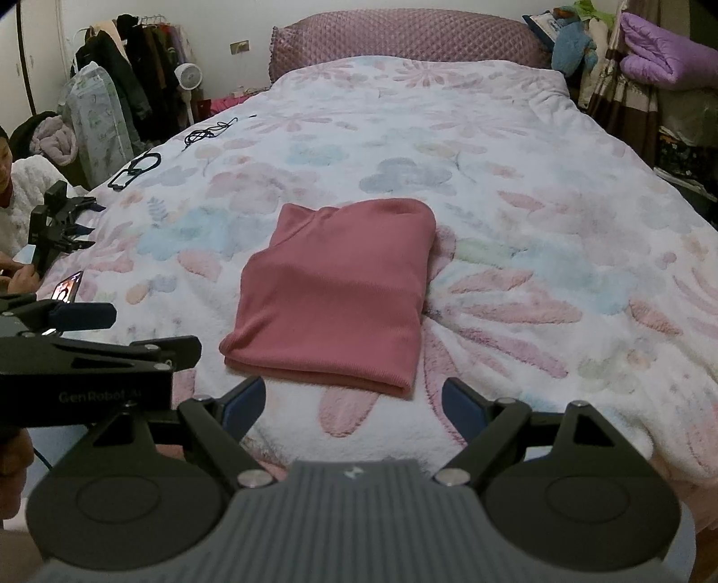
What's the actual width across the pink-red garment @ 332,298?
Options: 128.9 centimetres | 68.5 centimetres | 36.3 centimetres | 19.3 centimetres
19.3 centimetres
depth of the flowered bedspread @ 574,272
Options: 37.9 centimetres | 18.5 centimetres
37.9 centimetres
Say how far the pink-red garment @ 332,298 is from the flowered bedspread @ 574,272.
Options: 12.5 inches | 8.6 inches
12.5 inches
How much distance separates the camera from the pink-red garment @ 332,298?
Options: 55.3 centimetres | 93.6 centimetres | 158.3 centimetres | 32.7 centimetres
32.7 centimetres
